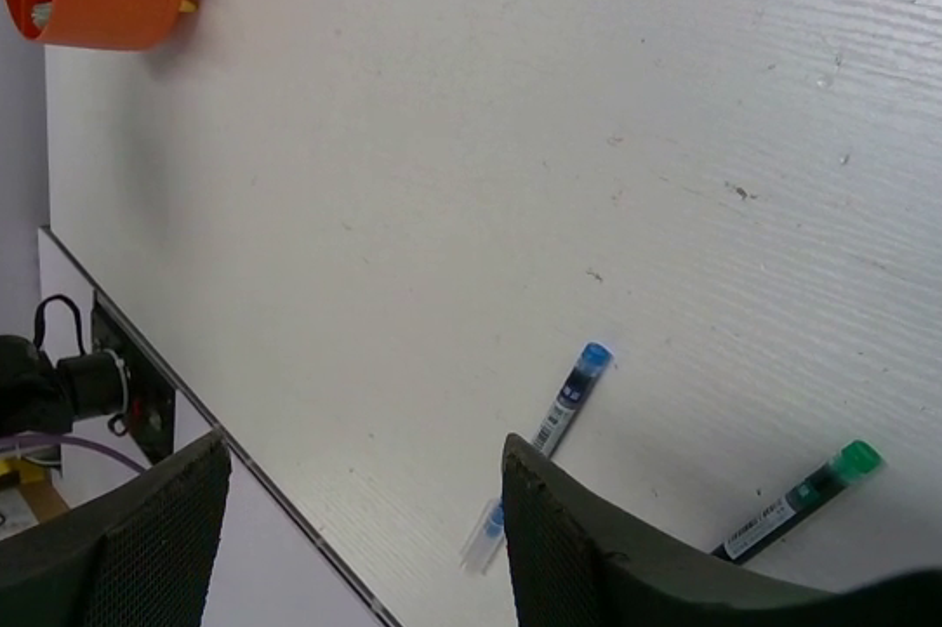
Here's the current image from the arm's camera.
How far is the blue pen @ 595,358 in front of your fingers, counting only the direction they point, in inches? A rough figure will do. 4 in along the approach axis.
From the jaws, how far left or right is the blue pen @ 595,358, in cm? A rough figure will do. 9 cm to the right, roughly.
